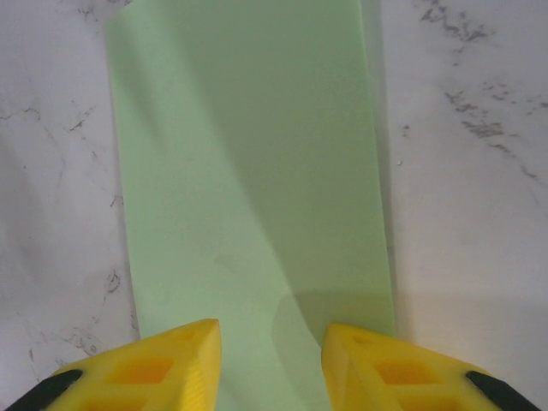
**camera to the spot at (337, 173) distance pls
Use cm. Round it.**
8

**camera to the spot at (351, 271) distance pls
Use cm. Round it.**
9

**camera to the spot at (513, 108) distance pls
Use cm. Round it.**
6

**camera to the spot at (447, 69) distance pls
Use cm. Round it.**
7

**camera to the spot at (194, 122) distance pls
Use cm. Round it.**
11

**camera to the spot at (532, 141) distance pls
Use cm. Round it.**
6

